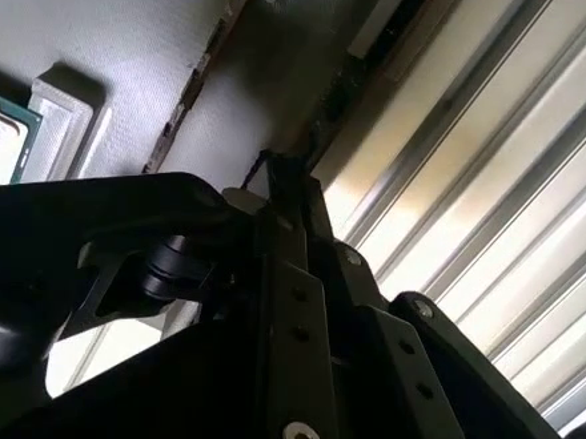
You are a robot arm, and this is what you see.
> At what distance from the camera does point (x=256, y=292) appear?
~9.0 centimeters.
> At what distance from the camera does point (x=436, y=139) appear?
~17.0 centimeters.
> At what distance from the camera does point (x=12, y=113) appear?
~14.3 centimeters.
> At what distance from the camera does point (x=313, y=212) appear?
~13.8 centimeters.
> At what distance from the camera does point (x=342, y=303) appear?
~10.6 centimeters.
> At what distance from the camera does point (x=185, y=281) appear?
~10.6 centimeters.
